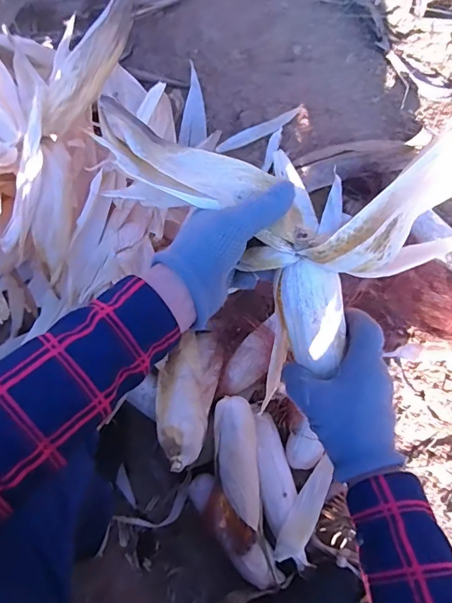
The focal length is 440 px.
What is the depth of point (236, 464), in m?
0.599
